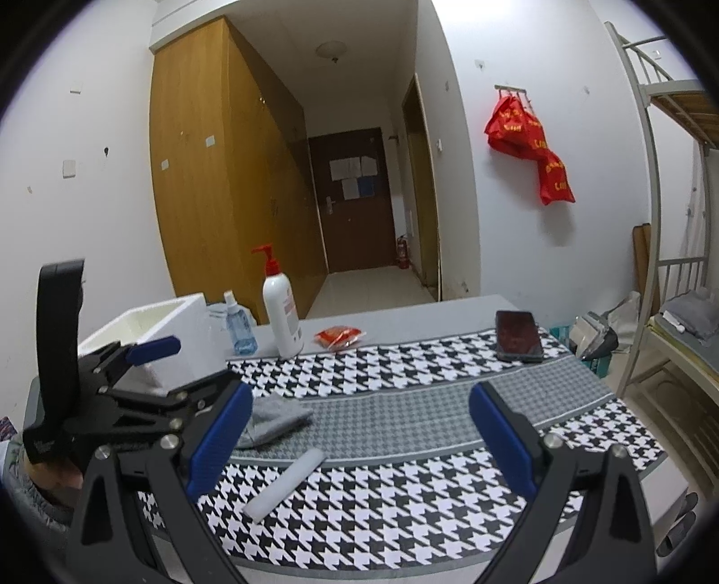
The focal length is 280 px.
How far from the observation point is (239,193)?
4.645 feet

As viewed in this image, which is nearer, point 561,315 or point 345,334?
point 345,334

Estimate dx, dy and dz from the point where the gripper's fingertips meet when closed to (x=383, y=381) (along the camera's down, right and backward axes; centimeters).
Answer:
(7.1, 3.1, -25.2)

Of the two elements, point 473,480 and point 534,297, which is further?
point 534,297

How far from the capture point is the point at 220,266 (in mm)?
1471

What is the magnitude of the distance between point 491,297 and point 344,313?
2.082 metres

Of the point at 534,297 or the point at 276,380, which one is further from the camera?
the point at 534,297

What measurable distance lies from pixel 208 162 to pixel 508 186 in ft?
5.385

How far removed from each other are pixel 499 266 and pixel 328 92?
10.652ft

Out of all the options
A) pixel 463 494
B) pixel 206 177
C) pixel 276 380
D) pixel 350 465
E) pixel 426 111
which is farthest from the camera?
pixel 426 111

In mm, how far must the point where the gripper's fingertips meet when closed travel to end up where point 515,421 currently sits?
74

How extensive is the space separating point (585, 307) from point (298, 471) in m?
1.945

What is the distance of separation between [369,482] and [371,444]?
0.169 ft

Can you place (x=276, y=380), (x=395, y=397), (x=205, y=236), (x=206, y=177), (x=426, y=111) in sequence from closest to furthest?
(x=395, y=397) < (x=276, y=380) < (x=206, y=177) < (x=205, y=236) < (x=426, y=111)

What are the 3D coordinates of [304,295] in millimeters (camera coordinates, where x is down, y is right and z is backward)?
(-100, -550, -2676)

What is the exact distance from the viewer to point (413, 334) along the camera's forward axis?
0.496 m

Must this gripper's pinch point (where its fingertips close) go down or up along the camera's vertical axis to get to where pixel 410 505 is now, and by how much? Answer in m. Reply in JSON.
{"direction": "down", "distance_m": 0.142}

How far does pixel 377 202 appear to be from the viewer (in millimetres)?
3719

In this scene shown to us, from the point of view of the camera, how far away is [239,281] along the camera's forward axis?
4.945ft

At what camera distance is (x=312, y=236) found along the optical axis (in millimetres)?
3305

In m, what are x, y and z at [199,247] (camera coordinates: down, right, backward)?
(-0.350, -0.966, -1.428)

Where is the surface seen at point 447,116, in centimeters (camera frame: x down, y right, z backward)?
(-112.3, 51.5, -129.0)

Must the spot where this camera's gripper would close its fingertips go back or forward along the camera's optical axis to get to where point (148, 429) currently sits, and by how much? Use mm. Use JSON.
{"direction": "back", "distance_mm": 29}

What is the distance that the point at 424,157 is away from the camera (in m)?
2.466

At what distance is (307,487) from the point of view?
229 millimetres

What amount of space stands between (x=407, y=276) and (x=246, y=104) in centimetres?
268.4

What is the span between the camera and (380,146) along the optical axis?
11.194 feet
